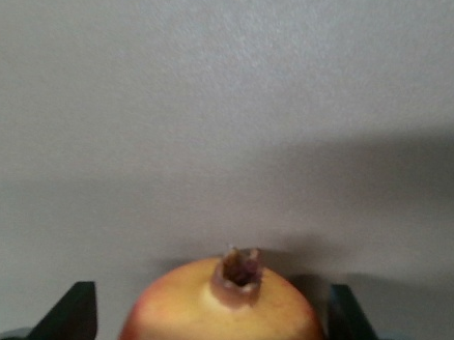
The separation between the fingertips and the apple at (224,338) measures 0.046 metres.
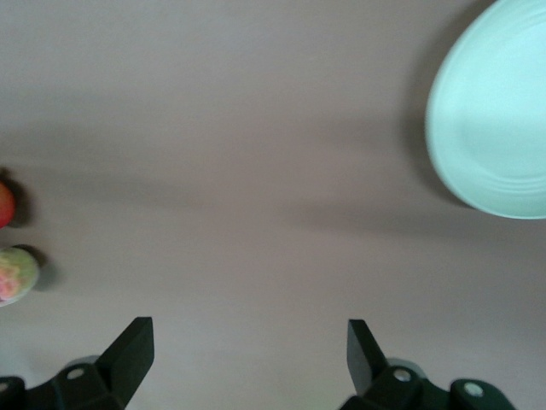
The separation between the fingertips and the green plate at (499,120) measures 0.314 metres.
